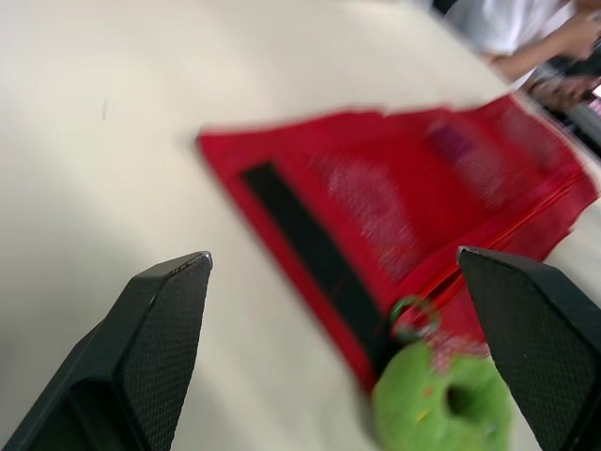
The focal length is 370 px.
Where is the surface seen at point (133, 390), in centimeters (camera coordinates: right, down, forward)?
(-2.8, 2.7, 6.0)

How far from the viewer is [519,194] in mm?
276

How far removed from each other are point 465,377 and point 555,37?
1024 mm

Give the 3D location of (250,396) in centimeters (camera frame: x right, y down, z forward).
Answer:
(-1.7, 5.6, 12.1)

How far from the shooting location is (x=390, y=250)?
0.187 metres

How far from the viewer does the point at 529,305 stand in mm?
72

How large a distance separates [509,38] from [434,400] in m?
0.998

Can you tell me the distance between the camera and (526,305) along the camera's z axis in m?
0.073

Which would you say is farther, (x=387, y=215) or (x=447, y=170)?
(x=447, y=170)

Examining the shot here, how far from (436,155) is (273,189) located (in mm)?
156

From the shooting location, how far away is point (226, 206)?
0.542 ft

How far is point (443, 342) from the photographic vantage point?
0.152m

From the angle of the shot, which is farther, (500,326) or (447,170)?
(447,170)

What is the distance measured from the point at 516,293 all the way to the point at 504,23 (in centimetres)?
102.1

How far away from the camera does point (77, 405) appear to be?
0.055m

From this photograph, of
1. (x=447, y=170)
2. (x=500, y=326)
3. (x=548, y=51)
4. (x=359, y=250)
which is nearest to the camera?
(x=500, y=326)

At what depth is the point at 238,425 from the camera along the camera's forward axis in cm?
11.3

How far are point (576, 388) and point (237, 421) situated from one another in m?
0.091

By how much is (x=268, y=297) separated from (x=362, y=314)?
0.043m

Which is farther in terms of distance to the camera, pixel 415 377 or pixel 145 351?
pixel 415 377

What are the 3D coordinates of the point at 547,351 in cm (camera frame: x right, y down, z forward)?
(4.5, 2.3, 6.6)

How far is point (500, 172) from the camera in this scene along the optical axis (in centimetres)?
28.9

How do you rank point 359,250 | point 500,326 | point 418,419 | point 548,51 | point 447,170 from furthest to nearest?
1. point 548,51
2. point 447,170
3. point 359,250
4. point 418,419
5. point 500,326
